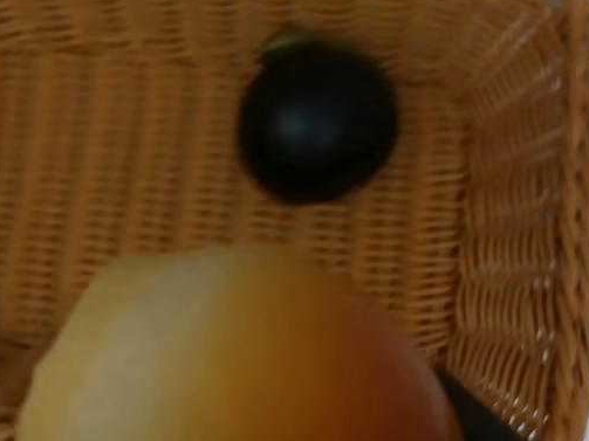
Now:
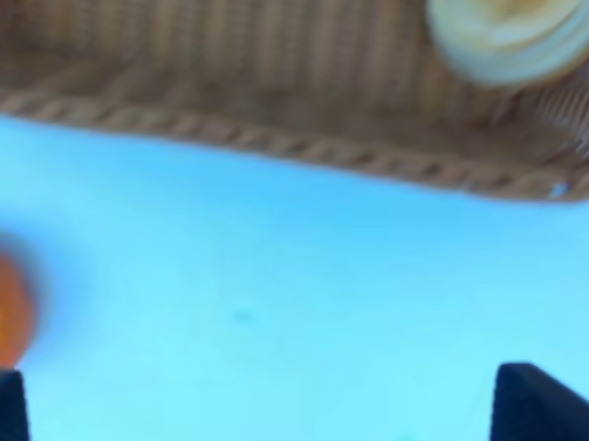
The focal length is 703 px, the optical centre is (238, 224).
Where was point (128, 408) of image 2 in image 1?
out of view
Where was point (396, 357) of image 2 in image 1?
out of view
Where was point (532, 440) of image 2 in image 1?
on the gripper
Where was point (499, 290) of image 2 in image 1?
out of view
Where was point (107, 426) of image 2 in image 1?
out of view
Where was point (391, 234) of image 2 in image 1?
out of view
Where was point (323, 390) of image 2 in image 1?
out of view
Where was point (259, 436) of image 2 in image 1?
out of view
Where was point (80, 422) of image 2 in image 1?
out of view
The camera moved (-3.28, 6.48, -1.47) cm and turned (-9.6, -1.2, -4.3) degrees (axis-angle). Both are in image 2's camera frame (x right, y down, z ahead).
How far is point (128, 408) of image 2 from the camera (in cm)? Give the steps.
Match in image 1: out of view, so can't triangulate
Depth by eye ≈ 35.5 cm
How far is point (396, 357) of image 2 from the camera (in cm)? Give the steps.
Match in image 1: out of view, so can't triangulate
Depth by eye ≈ 35.1 cm
